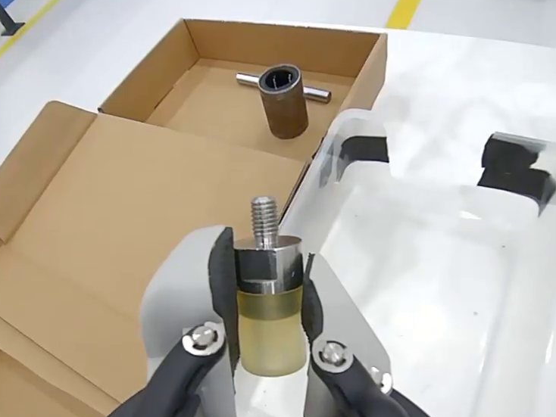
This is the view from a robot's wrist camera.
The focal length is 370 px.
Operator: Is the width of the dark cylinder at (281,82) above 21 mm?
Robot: yes
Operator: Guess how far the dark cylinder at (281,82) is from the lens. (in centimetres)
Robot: 44.0 cm
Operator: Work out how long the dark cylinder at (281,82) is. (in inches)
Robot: 3.3 in
